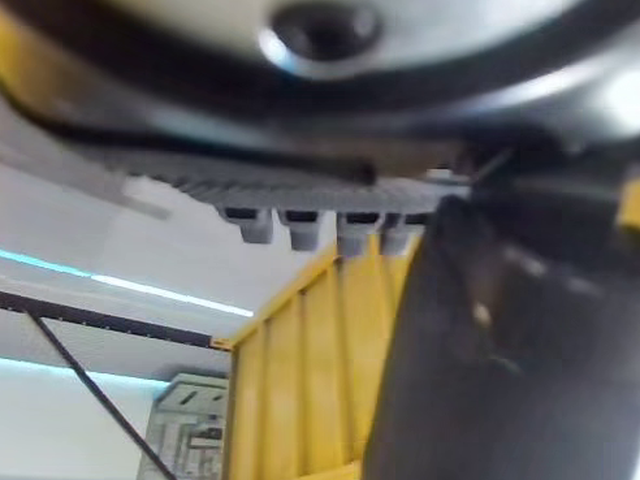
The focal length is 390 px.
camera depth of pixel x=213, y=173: 2.5 in
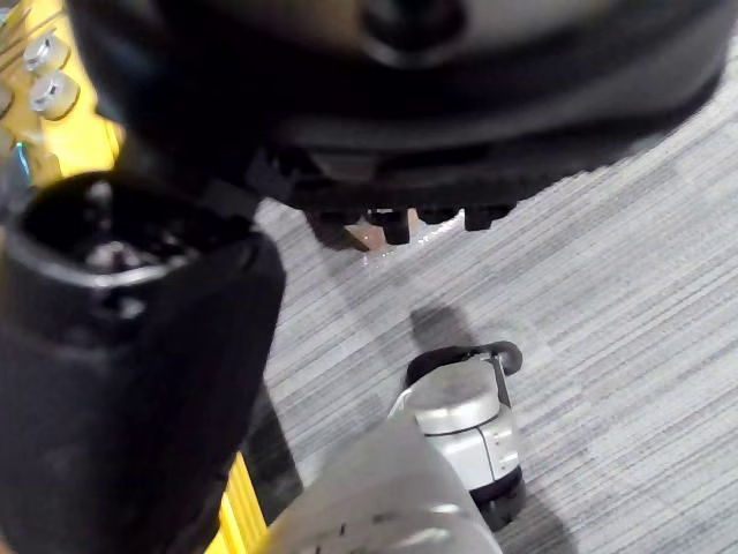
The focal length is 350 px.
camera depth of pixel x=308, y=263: 28.5 in
